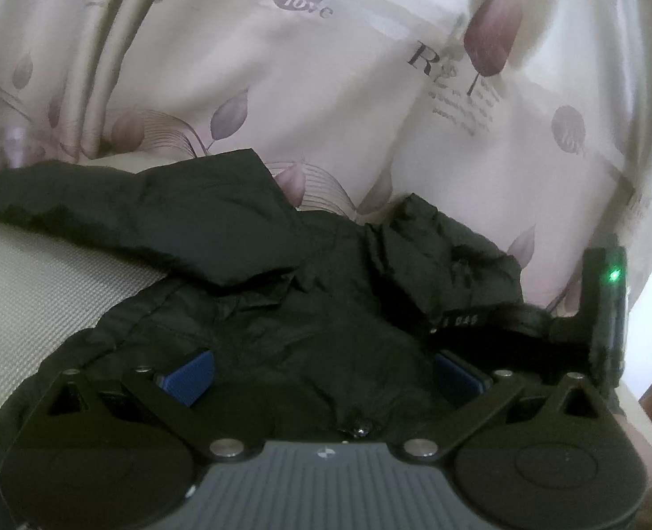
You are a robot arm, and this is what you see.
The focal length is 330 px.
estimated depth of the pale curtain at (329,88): 44 centimetres
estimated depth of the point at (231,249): 21 centimetres
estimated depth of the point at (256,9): 36 centimetres
